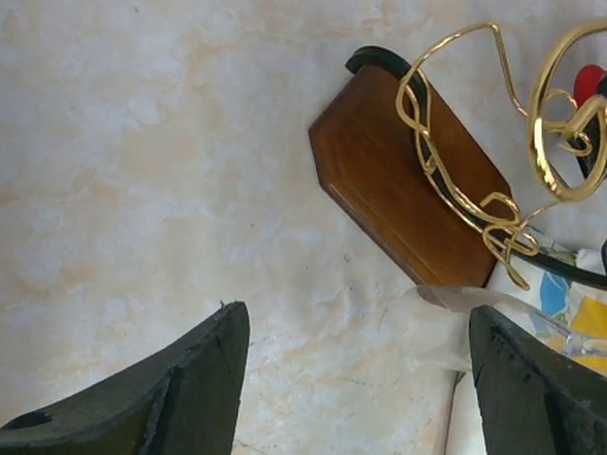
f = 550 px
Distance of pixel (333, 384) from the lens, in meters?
0.421 meters
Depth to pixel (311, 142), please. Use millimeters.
419 millimeters
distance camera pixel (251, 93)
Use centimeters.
40.1 centimeters
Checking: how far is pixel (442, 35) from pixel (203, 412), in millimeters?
453 millimeters
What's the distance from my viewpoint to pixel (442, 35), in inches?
19.1 inches
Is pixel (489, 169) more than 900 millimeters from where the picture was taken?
no
